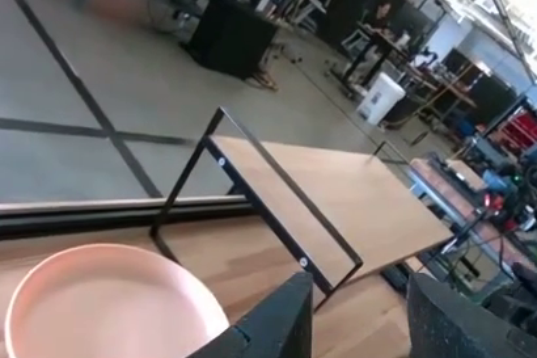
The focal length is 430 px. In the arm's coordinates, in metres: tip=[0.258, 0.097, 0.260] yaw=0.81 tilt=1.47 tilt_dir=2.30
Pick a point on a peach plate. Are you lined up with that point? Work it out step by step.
Peach plate: at (114, 311)
Spot straight below the gripper: below the image
Gap right in the image ≈ -0.058 m
Gap up in the image ≈ 0.212 m
Image right, in the arm's axes = (cos(yaw), sin(yaw)) = (cos(0.81), sin(0.81)) = (0.689, 0.724)
Image up, in the arm's axes = (-sin(yaw), cos(yaw)) = (-0.724, 0.689)
Move = gap right × image right + gap up × image up = -0.058 × (0.689, 0.724) + 0.212 × (-0.724, 0.689) = (-0.193, 0.104) m
Goal = tip + move = (0.258, 0.097) + (-0.193, 0.104) = (0.065, 0.201) m
Distance to move = √((-0.193)² + 0.104²) = 0.219 m
Lined up (within 0.02 m)? 0.219 ≥ 0.02, so no
